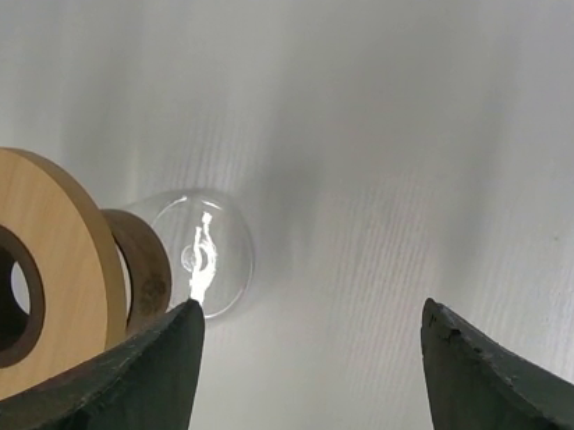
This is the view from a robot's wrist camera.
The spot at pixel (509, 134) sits 27.5cm from the camera.
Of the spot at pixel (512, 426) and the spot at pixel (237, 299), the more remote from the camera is the spot at pixel (237, 299).
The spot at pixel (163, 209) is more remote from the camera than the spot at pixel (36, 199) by 15.1cm.
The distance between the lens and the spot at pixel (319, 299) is 32.3cm.
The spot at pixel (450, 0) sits 28.4cm from the camera.
